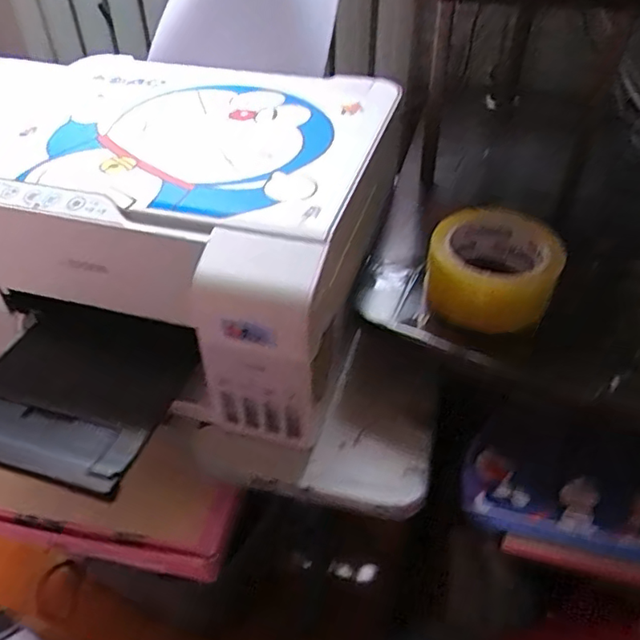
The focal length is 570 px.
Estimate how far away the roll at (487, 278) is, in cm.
48.2
